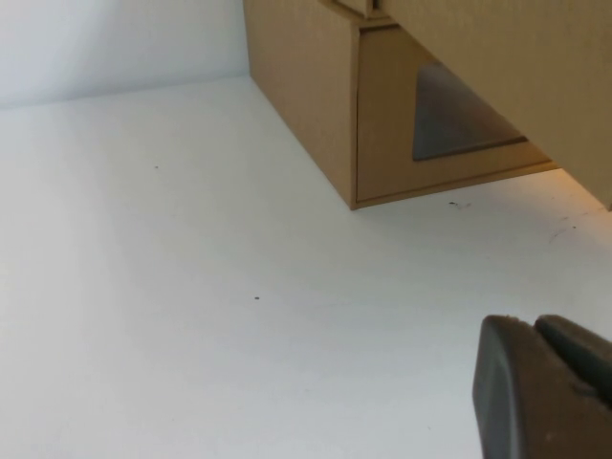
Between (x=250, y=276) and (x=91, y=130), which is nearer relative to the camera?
(x=250, y=276)

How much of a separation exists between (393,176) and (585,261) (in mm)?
129

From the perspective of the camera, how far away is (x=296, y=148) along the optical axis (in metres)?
0.477

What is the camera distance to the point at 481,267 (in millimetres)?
342

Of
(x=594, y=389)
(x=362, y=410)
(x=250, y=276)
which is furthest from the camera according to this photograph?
(x=250, y=276)

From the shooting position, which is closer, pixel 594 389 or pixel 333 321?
pixel 594 389

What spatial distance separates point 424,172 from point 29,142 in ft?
1.084

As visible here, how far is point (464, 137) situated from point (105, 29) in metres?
0.339

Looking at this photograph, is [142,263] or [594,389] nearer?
[594,389]

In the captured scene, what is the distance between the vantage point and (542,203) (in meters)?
0.401

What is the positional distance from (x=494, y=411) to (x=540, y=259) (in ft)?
0.884

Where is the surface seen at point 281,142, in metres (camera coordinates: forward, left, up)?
(0.488, 0.015, 0.080)

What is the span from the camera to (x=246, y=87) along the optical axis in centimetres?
59.6

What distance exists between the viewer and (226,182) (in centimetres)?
43.3

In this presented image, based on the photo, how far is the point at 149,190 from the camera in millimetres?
424

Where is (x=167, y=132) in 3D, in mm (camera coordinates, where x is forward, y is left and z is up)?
(506, 115, 91)

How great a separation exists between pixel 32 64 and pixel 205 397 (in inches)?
15.82

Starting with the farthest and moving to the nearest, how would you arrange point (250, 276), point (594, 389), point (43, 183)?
1. point (43, 183)
2. point (250, 276)
3. point (594, 389)

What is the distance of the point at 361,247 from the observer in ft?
1.185

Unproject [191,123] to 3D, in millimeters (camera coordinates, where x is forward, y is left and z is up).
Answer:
(521, 97, 102)

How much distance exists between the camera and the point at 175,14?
545mm

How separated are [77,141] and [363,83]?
0.270 m

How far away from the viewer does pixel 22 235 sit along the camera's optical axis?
37.9 centimetres
